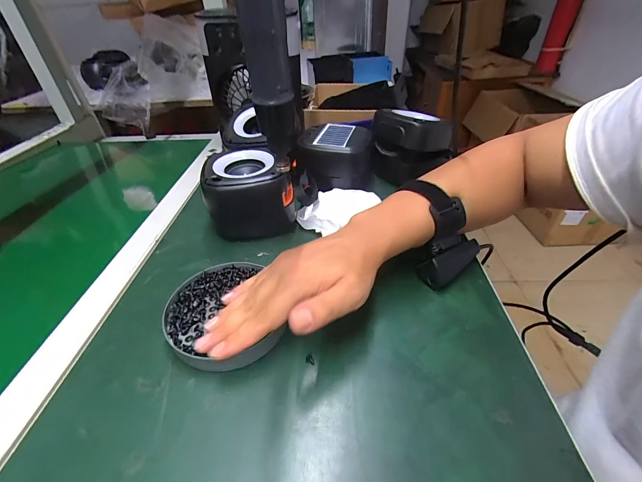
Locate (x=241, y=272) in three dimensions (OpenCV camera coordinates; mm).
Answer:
(-85, 34, 339)

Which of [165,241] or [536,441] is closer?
[536,441]

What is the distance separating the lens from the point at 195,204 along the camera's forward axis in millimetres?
479

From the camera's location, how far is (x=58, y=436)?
232mm

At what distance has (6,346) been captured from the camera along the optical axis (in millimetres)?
875

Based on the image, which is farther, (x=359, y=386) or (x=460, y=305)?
(x=460, y=305)

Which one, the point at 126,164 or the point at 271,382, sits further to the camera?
the point at 126,164

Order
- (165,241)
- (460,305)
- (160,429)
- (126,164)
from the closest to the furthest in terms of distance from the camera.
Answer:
(160,429)
(460,305)
(165,241)
(126,164)

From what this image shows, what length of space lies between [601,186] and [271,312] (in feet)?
0.911

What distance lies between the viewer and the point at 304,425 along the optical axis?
0.237 metres

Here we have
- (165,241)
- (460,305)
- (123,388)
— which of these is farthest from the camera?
(165,241)

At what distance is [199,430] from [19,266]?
0.980m

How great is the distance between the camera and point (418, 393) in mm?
252

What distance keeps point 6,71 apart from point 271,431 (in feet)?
5.962

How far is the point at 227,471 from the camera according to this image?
215 millimetres

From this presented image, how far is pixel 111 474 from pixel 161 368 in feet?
0.250

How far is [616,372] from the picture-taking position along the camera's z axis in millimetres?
248

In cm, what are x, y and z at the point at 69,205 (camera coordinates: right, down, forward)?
(-70.6, -10.0, 88.8)

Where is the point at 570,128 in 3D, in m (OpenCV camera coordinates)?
(0.215, -0.097, 0.273)

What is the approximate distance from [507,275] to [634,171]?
4.289 feet

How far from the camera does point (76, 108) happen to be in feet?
2.681

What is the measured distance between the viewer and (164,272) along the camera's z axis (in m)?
0.372

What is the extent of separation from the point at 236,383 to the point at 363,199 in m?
0.305
